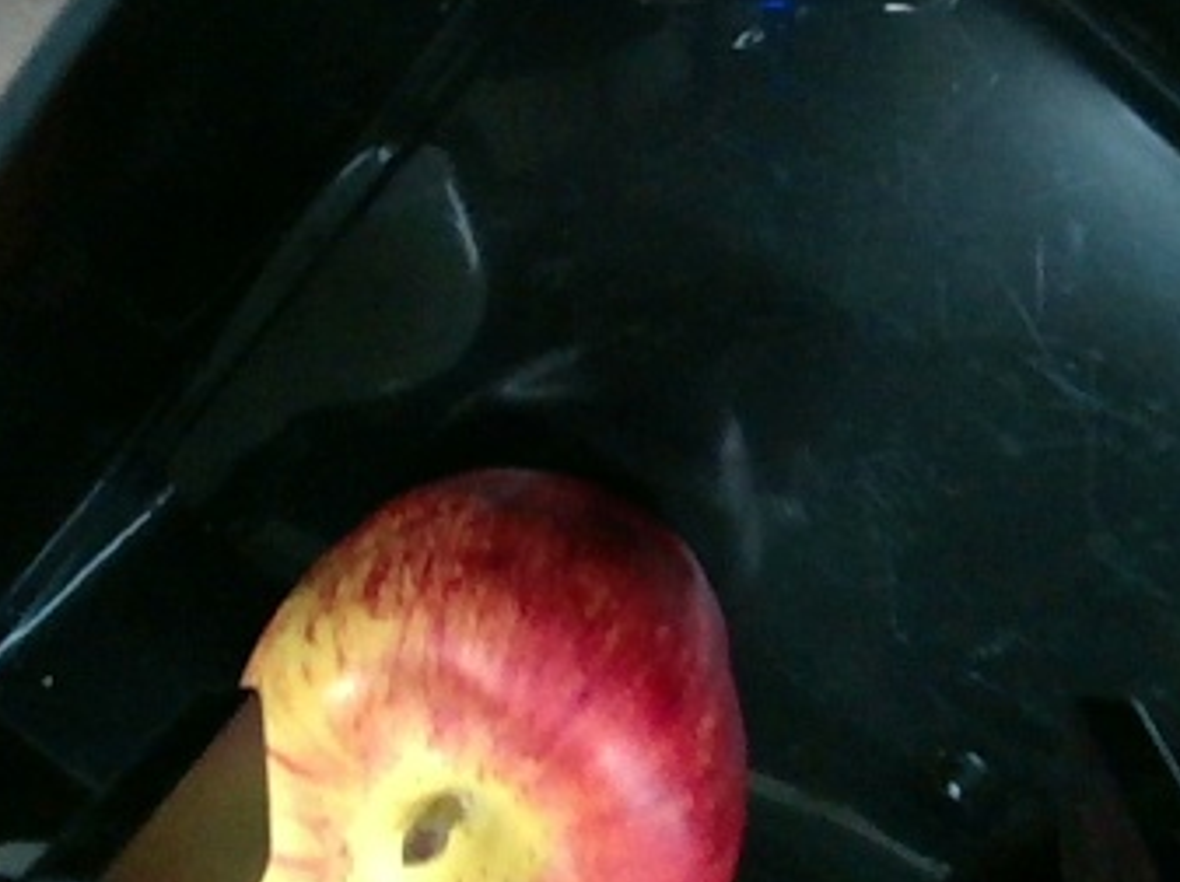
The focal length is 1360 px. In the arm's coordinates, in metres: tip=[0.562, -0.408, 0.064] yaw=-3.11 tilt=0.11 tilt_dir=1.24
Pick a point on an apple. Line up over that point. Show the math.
Apple: at (495, 677)
Where the gripper would land: (671, 731)
Gap right in the picture ≈ -0.022 m
Gap up in the picture ≈ 0.011 m
Picture right, in the arm's axes = (cos(yaw), sin(yaw)) = (cos(-3.11), sin(-3.11)) = (-1.000, -0.032)
Picture up, in the arm's axes = (-sin(yaw), cos(yaw)) = (0.032, -1.000)
Move = gap right × picture right + gap up × picture up = -0.022 × (-1.000, -0.032) + 0.011 × (0.032, -1.000) = (0.022, -0.010) m
Goal = tip + move = (0.562, -0.408) + (0.022, -0.010) = (0.584, -0.418) m
Length of the move = √(0.022² + (-0.010)²) = 0.024 m
Lined up already (within 0.02 m)? 0.024 ≥ 0.02, so no
